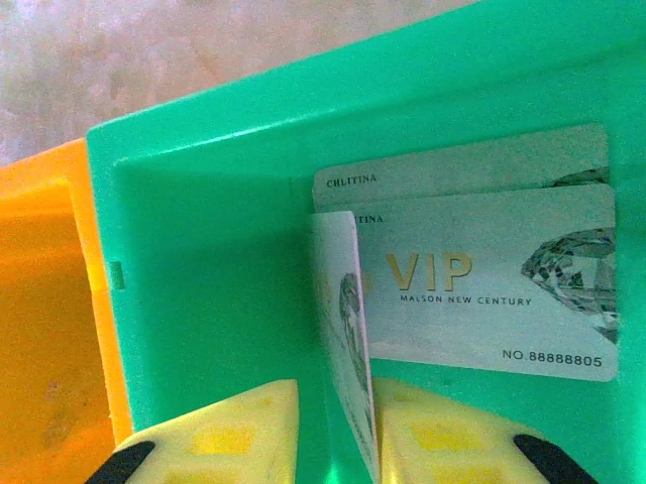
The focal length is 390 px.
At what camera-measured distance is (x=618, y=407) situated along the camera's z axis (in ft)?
0.356

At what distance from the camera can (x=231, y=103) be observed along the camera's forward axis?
0.069 meters

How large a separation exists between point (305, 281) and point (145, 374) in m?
0.063

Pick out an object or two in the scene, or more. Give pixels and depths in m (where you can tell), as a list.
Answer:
- green bin [202, 252]: 0.103 m
- pale card [348, 332]

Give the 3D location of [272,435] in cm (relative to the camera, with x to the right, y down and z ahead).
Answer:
(-0.9, 3.2, 6.5)

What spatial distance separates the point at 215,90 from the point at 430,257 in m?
0.080

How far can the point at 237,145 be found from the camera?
78 mm

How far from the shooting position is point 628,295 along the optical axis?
0.326ft

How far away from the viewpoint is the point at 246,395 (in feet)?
0.264

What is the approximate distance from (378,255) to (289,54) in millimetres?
85

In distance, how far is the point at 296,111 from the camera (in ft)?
0.207

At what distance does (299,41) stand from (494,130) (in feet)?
0.270

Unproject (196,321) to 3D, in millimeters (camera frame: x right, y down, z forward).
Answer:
(-33, 20, 100)

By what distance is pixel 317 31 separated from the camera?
14.4cm

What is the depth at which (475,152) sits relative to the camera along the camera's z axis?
11.1 centimetres

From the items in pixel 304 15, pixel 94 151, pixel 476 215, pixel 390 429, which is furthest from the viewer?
pixel 304 15

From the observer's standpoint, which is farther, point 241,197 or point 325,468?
point 325,468

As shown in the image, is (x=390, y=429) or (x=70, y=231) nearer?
(x=390, y=429)
